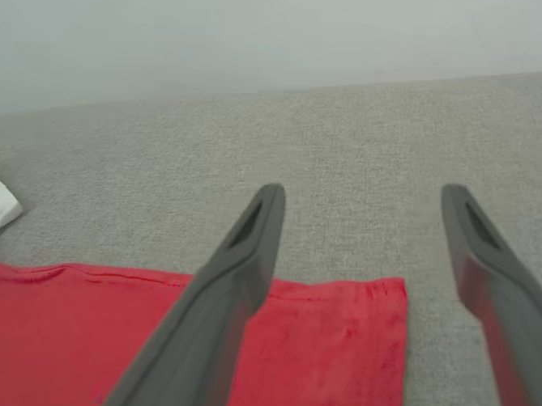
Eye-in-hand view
Prompt: The spot at [439, 311] vs the spot at [78, 35]: is the first one nearer the camera?
Response: Yes.

Prompt: Does the camera see the spot at [233, 51] from a shorter distance than the spot at [106, 106]?
Response: No.

Prompt: Range to the spot at [153, 272]? Write numbers in words.
Response: Twenty-five centimetres.

Prompt: Does the spot at [293, 189] or the spot at [366, 230] sit farther from the camera?
Response: The spot at [293, 189].

